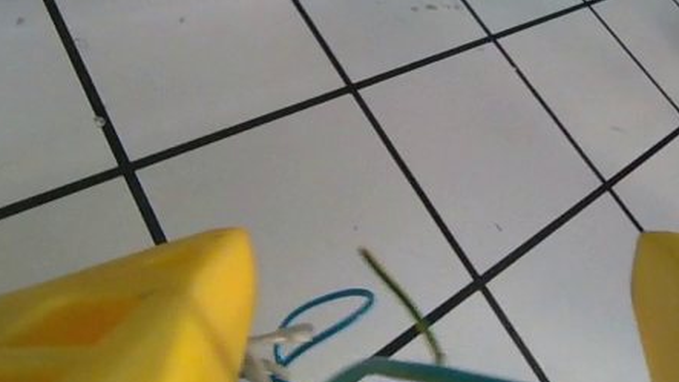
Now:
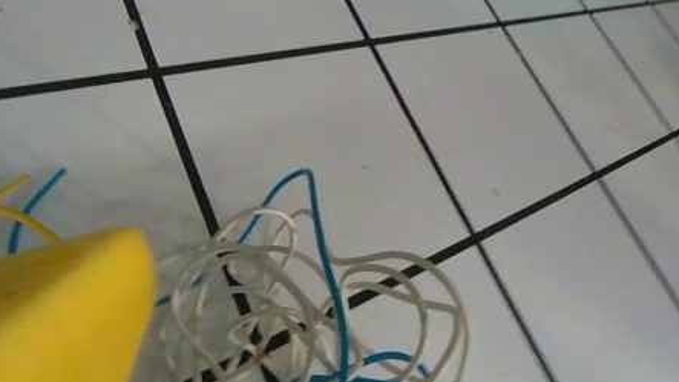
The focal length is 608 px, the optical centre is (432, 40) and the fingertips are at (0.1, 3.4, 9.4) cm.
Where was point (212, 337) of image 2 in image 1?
out of view
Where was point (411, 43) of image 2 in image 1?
[396, 80]
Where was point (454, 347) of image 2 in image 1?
out of view
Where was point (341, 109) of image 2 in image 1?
[326, 169]
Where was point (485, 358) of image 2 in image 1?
out of view
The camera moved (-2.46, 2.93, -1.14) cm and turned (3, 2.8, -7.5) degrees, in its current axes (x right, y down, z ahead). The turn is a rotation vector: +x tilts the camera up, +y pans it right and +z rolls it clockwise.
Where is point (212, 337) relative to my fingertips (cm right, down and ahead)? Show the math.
Match in image 1: out of view, so can't triangulate
Estimated depth ≈ 17.6 cm
Right of the camera = (x - centre x) * depth / focal length = (212 - 432) * 17.6 / 608 = -6.4 cm
Down from the camera = (y - centre y) * depth / focal length = (337 - 40) * 17.6 / 608 = 8.6 cm
From the fingertips = (right, down, depth) - fingertips = (-6.4, 8.6, 17.6) - (0.1, 3.4, 9.4) = (-6.5, 5.2, 8.2) cm
Would closing now pinch that exact spot? no
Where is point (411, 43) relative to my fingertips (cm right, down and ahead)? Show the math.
Match in image 1: (396, 80)
Lens distortion: small
Without the rotation = (396, 80) rotated by (-3, -2.8, 7.5) degrees = (359, 105)
Disparity in y = 105 - 43 = 62 px
Pixels from centre = 105 - 40 = 65 px
Depth = (focal length * move down - pixels from centre * move ahead) / disparity = (608 * 2.93 - 65 * (-1.14)) / 62 = (1781.44 - (-74.1)) / 62 = 1855.54 / 62 = 29.9 cm
Right of the camera = (x - centre x) * depth / focal length = (411 - 432) * 29.9 / 608 = -1.0 cm
Down from the camera = (y - centre y) * depth / focal length = (43 - 40) * 29.9 / 608 = 0.1 cm
From the fingertips = (right, down, depth) - fingertips = (-1.0, 0.1, 29.9) - (0.1, 3.4, 9.4) = (-1.1, -3.3, 20.5) cm
Would closing now pinch that exact spot? no
